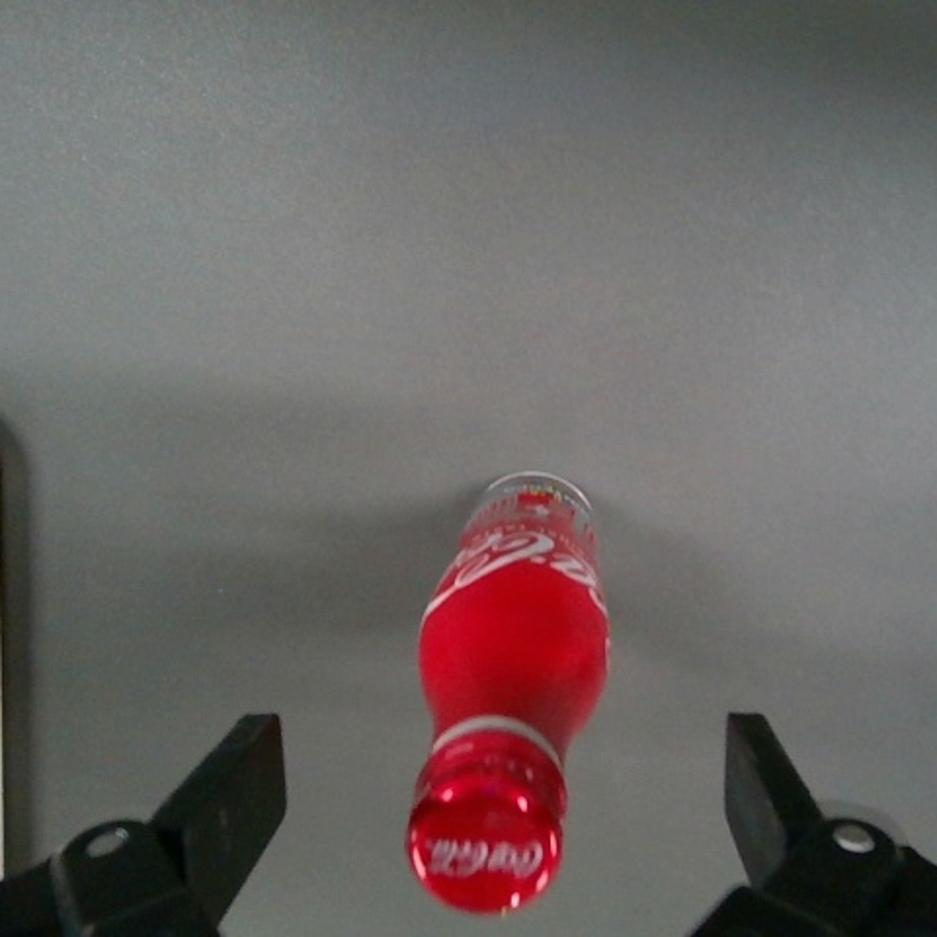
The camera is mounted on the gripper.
1. Locate a bottle and estimate the distance from the camera (m).
<512, 654>, 0.17 metres
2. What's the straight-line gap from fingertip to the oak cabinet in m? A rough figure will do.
no oak cabinet visible
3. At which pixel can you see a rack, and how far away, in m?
rack not visible
